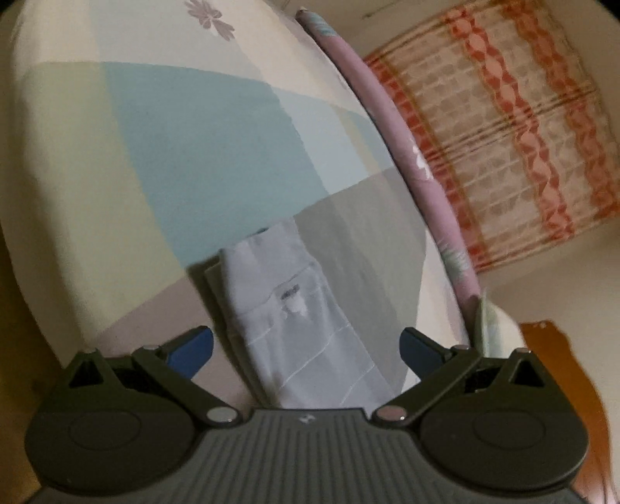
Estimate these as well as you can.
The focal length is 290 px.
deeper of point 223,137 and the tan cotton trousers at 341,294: No tan cotton trousers in view
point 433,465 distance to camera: 42 millimetres
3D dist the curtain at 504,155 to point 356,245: 2462 millimetres
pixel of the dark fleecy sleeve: No dark fleecy sleeve in view
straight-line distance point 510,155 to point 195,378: 2735 millimetres
